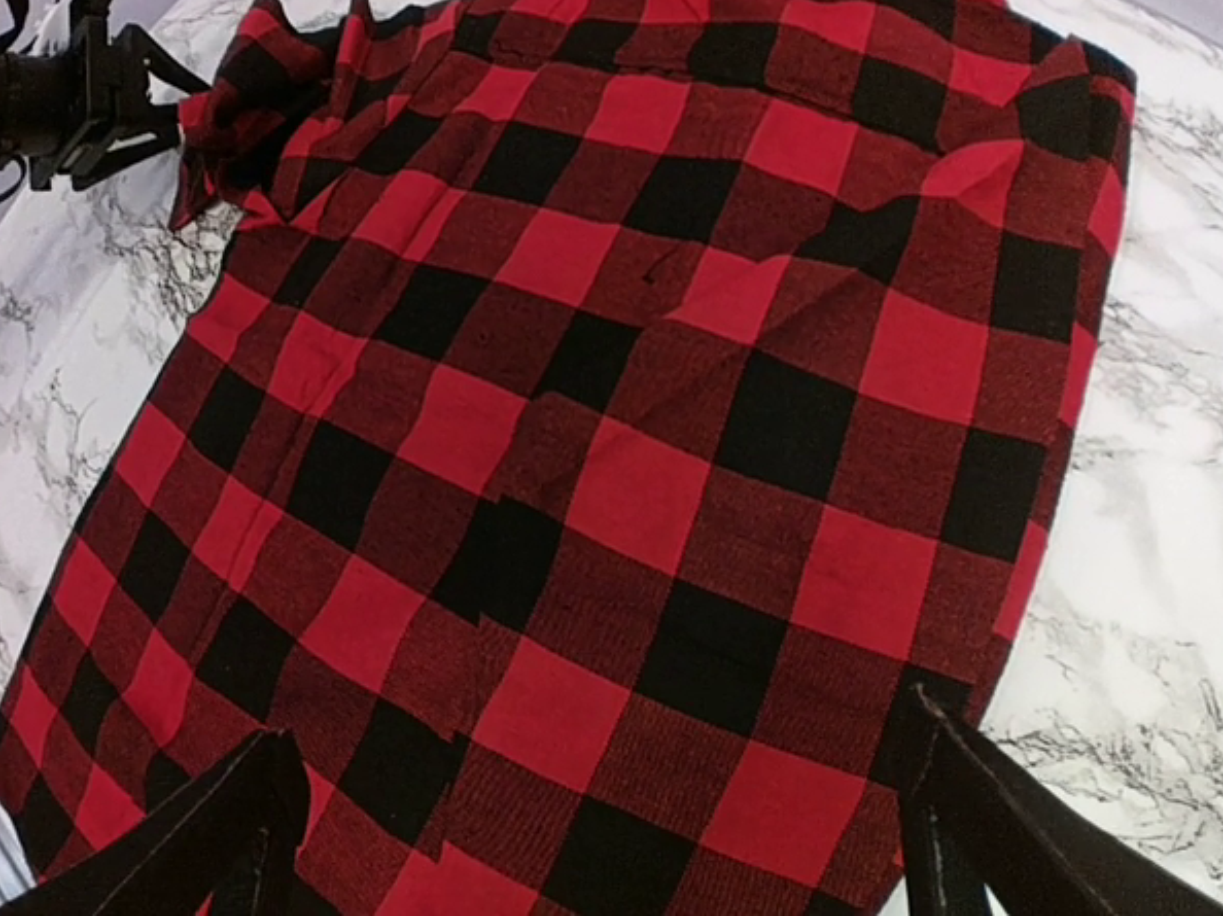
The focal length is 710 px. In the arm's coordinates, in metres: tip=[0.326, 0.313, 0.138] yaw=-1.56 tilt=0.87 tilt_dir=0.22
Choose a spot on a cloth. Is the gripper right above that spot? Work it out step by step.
Cloth: pixel (606, 427)
Where the gripper would land: (675, 731)
Gap right in the picture ≈ -0.017 m
Gap up in the picture ≈ 0.096 m
Picture right, in the arm's axes = (cos(yaw), sin(yaw)) = (cos(-1.56), sin(-1.56)) = (0.011, -1.000)
Picture up, in the arm's axes = (-sin(yaw), cos(yaw)) = (1.000, 0.011)
Move = gap right * picture right + gap up * picture up = -0.017 * (0.011, -1.000) + 0.096 * (1.000, 0.011) = (0.096, 0.018) m
Goal = tip + move = (0.326, 0.313) + (0.096, 0.018) = (0.422, 0.331) m
Length of the move = sqrt(0.096^2 + 0.018^2) = 0.098 m
Lined up (within 0.02 m)? 0.098 >= 0.02, so no
